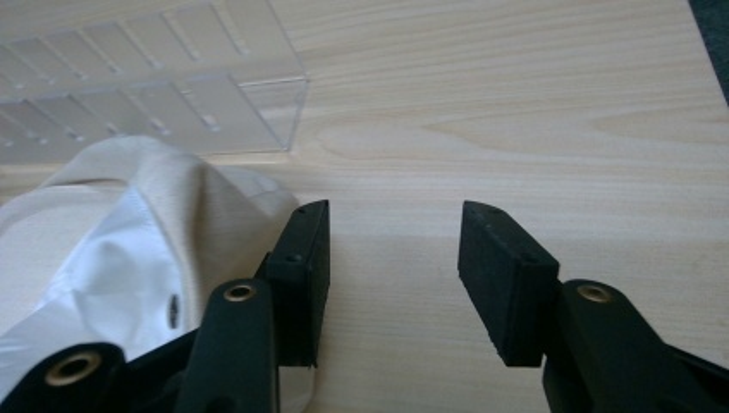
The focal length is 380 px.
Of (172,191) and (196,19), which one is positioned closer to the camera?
(172,191)

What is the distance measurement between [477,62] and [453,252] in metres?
0.127

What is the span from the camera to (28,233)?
246mm

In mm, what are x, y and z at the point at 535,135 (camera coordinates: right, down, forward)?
(92, -38, 200)

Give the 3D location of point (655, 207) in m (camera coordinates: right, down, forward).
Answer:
(0.132, 0.001, 0.167)

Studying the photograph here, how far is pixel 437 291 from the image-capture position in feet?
0.579

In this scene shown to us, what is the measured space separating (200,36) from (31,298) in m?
0.206

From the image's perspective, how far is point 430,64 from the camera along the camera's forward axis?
0.244 m

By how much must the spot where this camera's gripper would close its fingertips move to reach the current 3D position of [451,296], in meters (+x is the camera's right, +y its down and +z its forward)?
(0.032, 0.036, 0.061)

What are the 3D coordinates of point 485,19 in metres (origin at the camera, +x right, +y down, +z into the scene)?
(0.082, -0.125, 0.250)

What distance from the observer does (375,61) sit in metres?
0.259

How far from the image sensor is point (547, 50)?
224mm

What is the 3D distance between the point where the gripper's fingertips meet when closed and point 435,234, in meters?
0.083

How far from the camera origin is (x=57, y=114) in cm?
24.0

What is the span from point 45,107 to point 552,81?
31.1 cm

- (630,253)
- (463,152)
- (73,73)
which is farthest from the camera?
(73,73)

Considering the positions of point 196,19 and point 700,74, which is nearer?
point 700,74

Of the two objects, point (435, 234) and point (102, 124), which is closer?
point (435, 234)

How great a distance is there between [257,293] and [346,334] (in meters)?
0.119

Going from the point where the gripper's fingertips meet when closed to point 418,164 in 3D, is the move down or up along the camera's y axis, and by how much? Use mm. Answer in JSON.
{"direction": "up", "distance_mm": 30}

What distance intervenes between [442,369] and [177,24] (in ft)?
0.905

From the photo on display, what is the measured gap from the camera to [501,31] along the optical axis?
0.789 feet

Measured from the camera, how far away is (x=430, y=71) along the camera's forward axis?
0.241 m

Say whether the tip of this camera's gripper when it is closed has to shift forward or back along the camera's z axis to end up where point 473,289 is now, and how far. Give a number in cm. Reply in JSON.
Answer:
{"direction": "back", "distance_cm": 1.9}

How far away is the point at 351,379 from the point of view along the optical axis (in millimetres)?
169

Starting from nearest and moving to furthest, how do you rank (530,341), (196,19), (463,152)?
1. (530,341)
2. (463,152)
3. (196,19)

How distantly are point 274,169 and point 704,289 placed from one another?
0.220m
